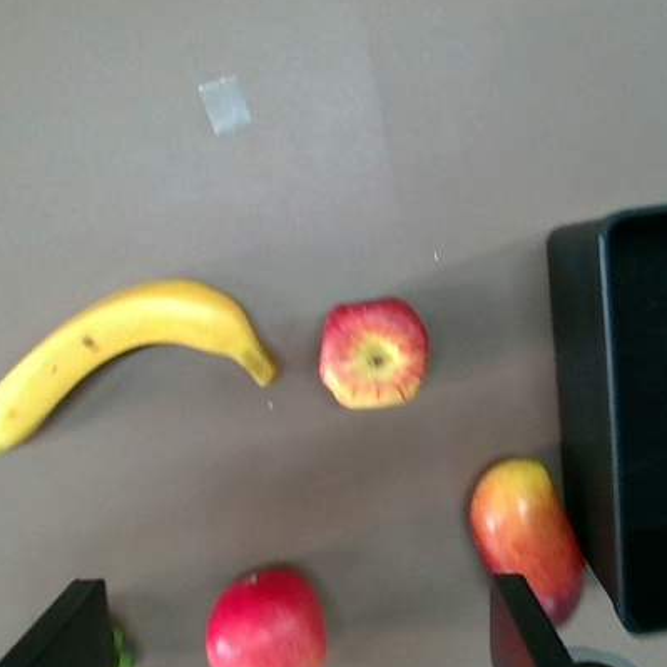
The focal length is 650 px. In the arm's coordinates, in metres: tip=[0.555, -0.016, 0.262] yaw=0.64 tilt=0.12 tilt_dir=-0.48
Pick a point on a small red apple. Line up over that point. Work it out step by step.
Small red apple: pixel (266, 639)
Spot straight below the gripper: (307, 362)
Offset right in the image ≈ -0.030 m
Offset up in the image ≈ -0.158 m
Image right, in the arm's axes = (cos(yaw), sin(yaw)) = (cos(0.64), sin(0.64)) = (0.802, 0.597)
Image up, in the arm's axes = (-sin(yaw), cos(yaw)) = (-0.597, 0.802)
Move = offset right × image right + offset up × image up = -0.030 × (0.802, 0.597) + (-0.158) × (-0.597, 0.802) = (0.070, -0.145) m
New position = tip + move = (0.555, -0.016) + (0.070, -0.145) = (0.625, -0.161) m
Distance to move = √(0.070² + (-0.145)²) = 0.161 m
Already lined up (within 0.02 m)? 0.161 ≥ 0.02, so no
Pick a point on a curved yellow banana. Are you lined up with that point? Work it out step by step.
Curved yellow banana: pixel (189, 313)
Spot straight below the gripper: (307, 362)
Offset right in the image ≈ -0.069 m
Offset up in the image ≈ 0.039 m
Image right, in the arm's axes = (cos(yaw), sin(yaw)) = (cos(0.64), sin(0.64)) = (0.802, 0.597)
Image up, in the arm's axes = (-sin(yaw), cos(yaw)) = (-0.597, 0.802)
Move = offset right × image right + offset up × image up = -0.069 × (0.802, 0.597) + 0.039 × (-0.597, 0.802) = (-0.079, -0.010) m
New position = tip + move = (0.555, -0.016) + (-0.079, -0.010) = (0.476, -0.026) m
Distance to move = √((-0.079)² + (-0.010)²) = 0.080 m
Lined up (within 0.02 m)? 0.080 ≥ 0.02, so no
